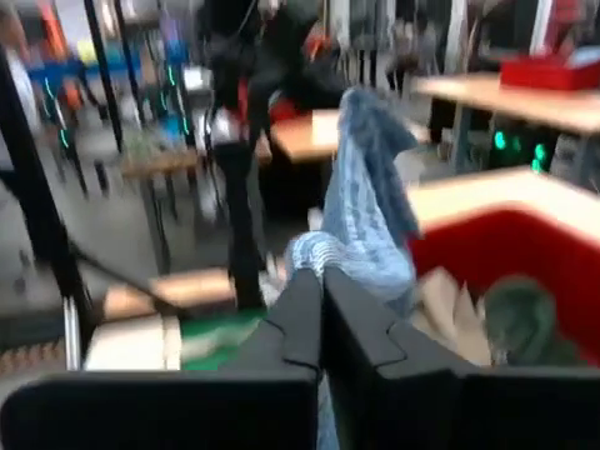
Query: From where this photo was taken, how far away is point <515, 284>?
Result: about 66.8cm
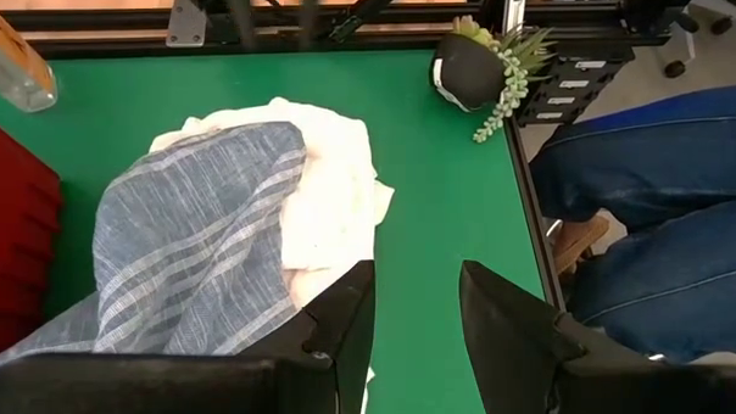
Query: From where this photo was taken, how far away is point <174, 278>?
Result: about 31.4cm
